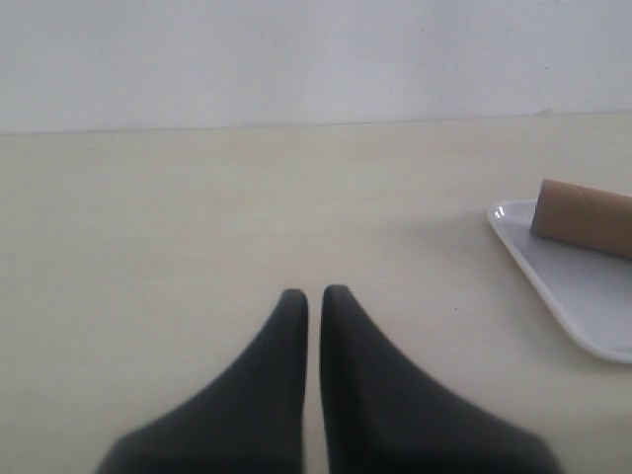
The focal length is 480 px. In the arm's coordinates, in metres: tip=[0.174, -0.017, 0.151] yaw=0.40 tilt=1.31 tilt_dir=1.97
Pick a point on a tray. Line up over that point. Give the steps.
Tray: pixel (573, 286)
Spot straight below the gripper: below the picture
Offset right in the picture ≈ 0.203 m
Offset up in the picture ≈ 0.203 m
Picture right, in the arm's axes = (cos(yaw), sin(yaw)) = (cos(0.40), sin(0.40)) = (0.921, 0.389)
Picture up, in the arm's axes = (-sin(yaw), cos(yaw)) = (-0.389, 0.921)
Move = offset right × picture right + offset up × picture up = 0.203 × (0.921, 0.389) + 0.203 × (-0.389, 0.921) = (0.108, 0.266) m
Goal = tip + move = (0.174, -0.017) + (0.108, 0.266) = (0.282, 0.249) m
Distance to move = √(0.108² + 0.266²) = 0.287 m
Lined up before moving (within 0.02 m)? 0.287 ≥ 0.02, so no
